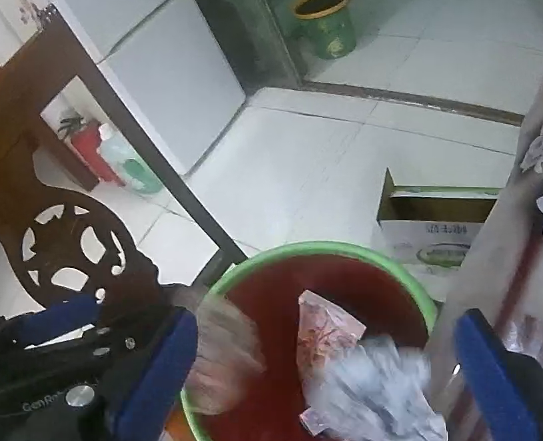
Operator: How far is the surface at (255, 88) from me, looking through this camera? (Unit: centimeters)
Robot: 181.4 cm
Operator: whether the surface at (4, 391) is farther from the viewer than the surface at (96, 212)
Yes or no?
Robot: no
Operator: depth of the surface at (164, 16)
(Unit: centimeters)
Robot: 131.6 cm
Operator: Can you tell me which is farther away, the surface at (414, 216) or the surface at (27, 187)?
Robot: the surface at (414, 216)
